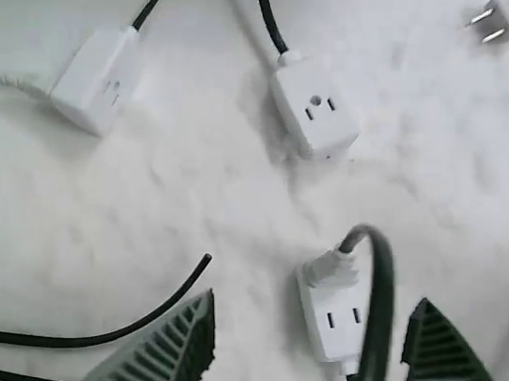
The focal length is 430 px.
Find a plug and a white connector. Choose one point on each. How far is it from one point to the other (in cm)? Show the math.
Plug: at (317, 118), depth ≈ 21.1 cm
White connector: at (333, 307), depth ≈ 20.8 cm
Gap across the image ≈ 9.2 cm
Depth gap = 21.1 - 20.8 = 0.3 cm
Total distance = sqrt(gap across the image^2 + depth gap^2) = sqrt(9.2^2 + 0.3^2) = 9.2 cm
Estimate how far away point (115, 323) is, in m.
0.220
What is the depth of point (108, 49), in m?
0.214
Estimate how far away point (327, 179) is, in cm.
21.9
